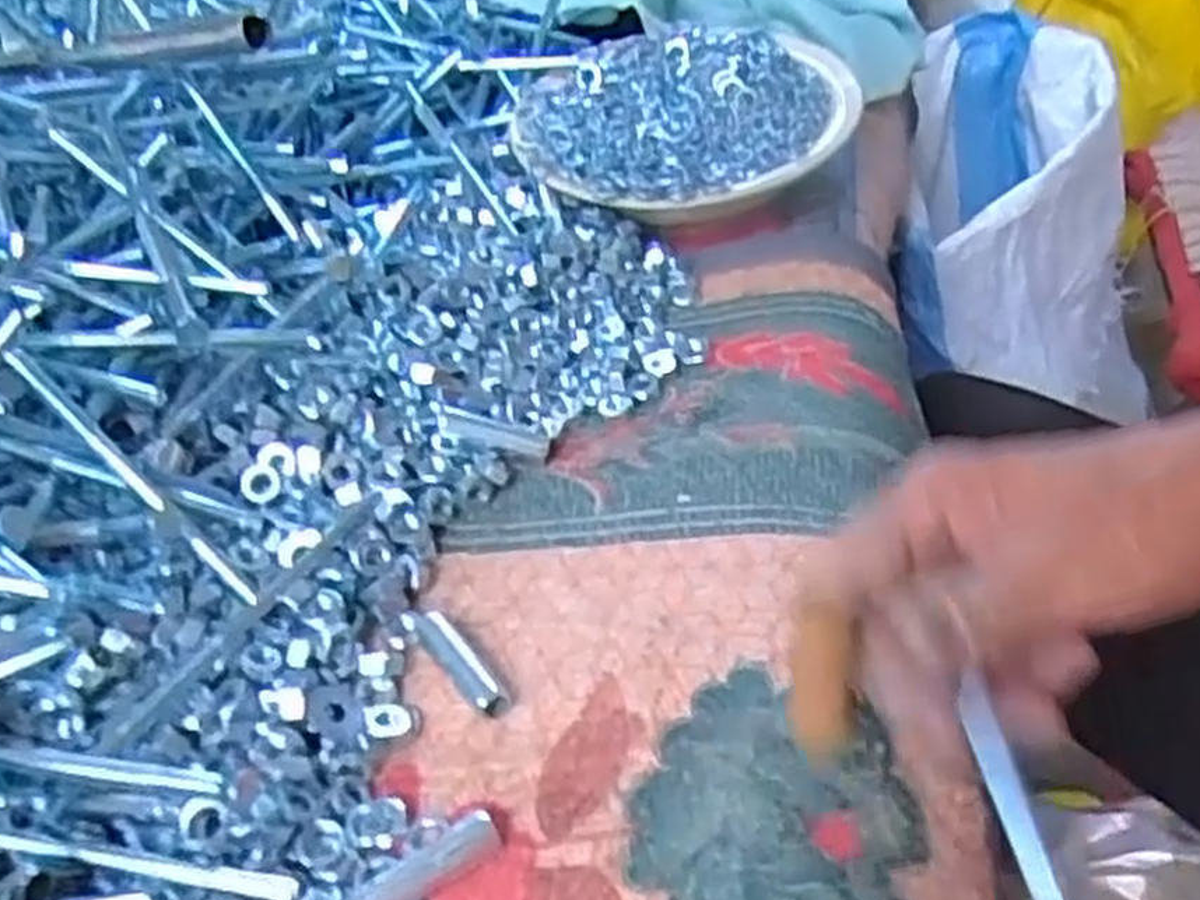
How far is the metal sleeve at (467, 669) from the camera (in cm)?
35.8
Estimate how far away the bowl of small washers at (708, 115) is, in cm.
56.8
